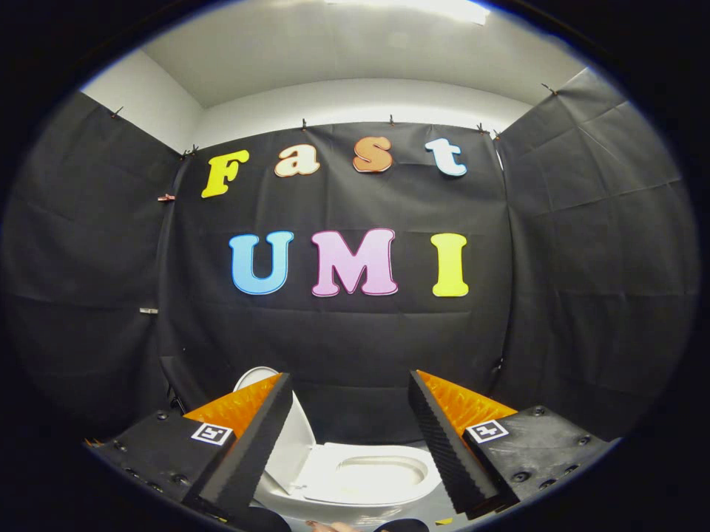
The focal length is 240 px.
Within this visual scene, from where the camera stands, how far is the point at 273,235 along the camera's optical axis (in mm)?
1004

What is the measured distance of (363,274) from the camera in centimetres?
93.9

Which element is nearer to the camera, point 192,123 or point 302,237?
point 302,237

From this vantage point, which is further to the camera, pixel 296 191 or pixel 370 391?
pixel 296 191

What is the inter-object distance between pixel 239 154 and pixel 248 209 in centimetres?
47.1

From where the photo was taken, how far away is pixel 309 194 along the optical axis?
1.045 meters

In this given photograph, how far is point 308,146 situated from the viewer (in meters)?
1.122

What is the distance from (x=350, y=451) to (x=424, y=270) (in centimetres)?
79.6

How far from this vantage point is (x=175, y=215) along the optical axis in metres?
1.068

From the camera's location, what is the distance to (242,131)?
123.1 centimetres

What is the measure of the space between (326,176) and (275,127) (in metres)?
0.633

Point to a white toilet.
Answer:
[362,476]

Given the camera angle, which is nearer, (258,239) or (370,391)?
(370,391)

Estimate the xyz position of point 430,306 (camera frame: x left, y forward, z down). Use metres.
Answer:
(-0.291, 0.895, 0.177)

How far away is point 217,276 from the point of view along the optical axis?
977 mm

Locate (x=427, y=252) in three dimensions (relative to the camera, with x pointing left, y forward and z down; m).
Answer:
(-0.292, 0.942, -0.065)

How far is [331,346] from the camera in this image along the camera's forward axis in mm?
881

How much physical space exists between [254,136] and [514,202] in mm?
1477
